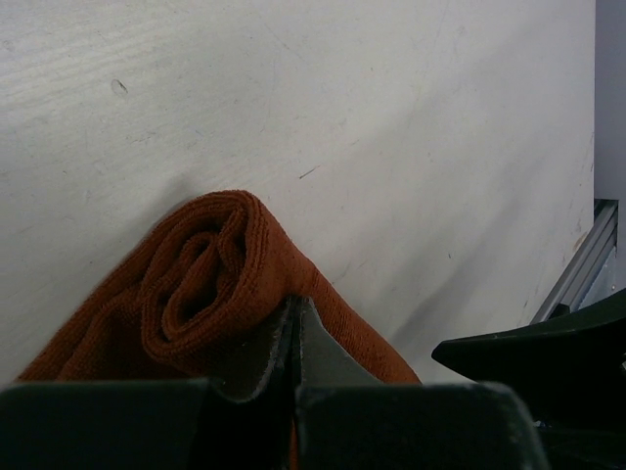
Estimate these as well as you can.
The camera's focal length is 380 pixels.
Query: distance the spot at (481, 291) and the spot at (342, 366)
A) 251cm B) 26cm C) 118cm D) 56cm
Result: B)
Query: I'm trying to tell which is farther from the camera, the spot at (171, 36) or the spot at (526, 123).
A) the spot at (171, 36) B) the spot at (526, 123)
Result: B)
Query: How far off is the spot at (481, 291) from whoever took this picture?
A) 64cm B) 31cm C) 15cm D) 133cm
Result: B)
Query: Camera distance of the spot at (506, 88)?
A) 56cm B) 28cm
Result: B)
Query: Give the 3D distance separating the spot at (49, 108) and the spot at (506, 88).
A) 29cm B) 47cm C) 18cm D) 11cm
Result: A)
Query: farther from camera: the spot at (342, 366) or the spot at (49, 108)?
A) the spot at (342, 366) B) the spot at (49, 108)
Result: B)
